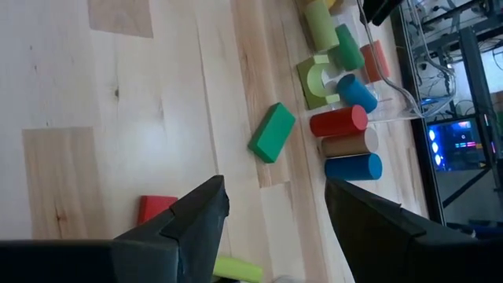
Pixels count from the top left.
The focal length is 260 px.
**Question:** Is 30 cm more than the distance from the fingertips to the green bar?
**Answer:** yes

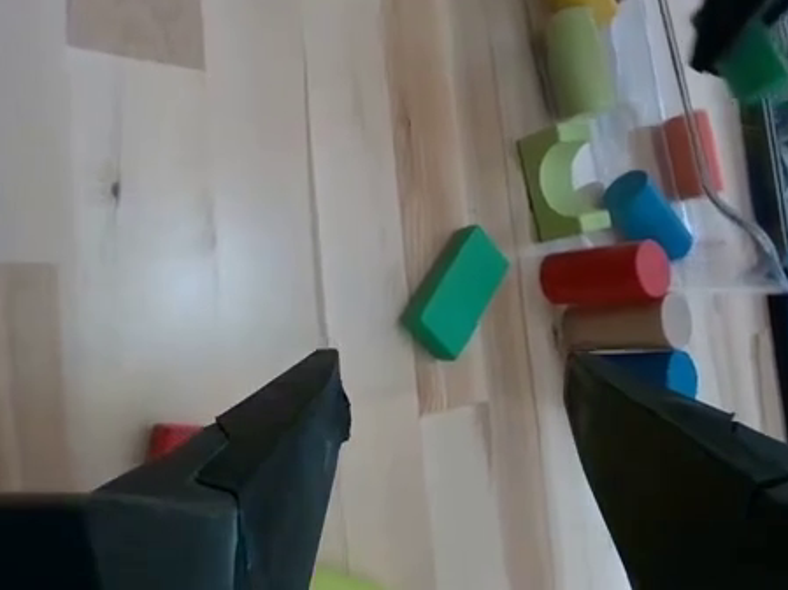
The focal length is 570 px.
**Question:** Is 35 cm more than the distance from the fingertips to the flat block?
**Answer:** yes

